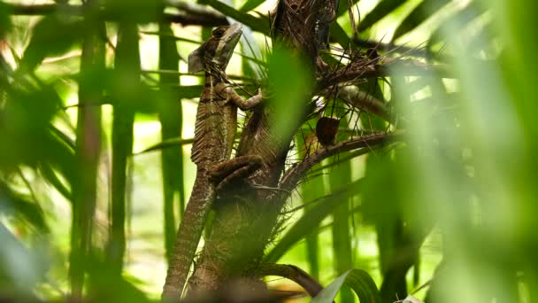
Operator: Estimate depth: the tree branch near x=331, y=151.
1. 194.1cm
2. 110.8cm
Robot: 2. 110.8cm
